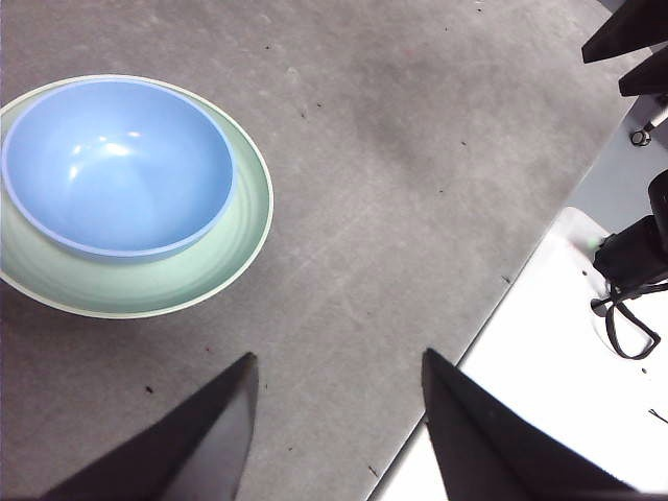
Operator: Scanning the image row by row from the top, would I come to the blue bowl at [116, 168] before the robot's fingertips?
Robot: Yes.
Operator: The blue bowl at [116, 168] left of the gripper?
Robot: yes
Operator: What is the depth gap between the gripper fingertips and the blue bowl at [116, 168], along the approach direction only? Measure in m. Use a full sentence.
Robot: Moving straight along its axis, the tool tip reaches the level of the blue bowl at [116, 168] after 0.227 m.
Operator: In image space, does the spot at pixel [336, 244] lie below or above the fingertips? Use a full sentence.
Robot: In the camera image, the spot at pixel [336, 244] is above the fingertips.
